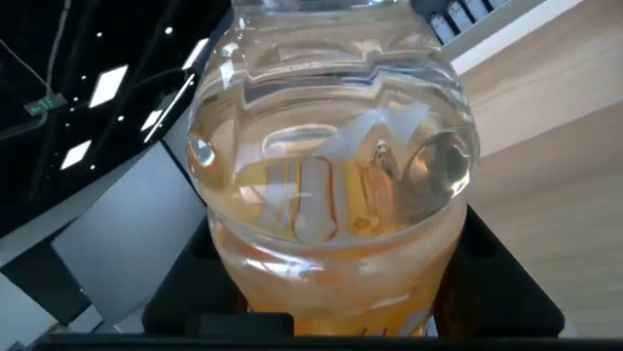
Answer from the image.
- What distance is the spot at (557,151) from the camera at in millimetres?
- Measured from the camera, the spot at (557,151) is 403 millimetres away.
- What distance is the spot at (609,199) from the camera at in millimetres?
- Measured from the camera, the spot at (609,199) is 302 millimetres away.
- What distance is the spot at (591,94) from the camera at in millimetres?
- Measured from the camera, the spot at (591,94) is 414 millimetres away.
- What distance is the spot at (552,57) from the camera at in millimetres?
- Measured from the camera, the spot at (552,57) is 413 millimetres away.
- What distance is the spot at (573,177) from the camera at in millimetres?
- Measured from the camera, the spot at (573,177) is 352 millimetres away.
- What distance is the spot at (94,240) from the camera at in millimetres?
- Measured from the camera, the spot at (94,240) is 949 millimetres away.
- Find the distance between the spot at (517,187) and the camera. Measure in millimetres.
- From the viewpoint of this photo, the spot at (517,187) is 402 millimetres away.
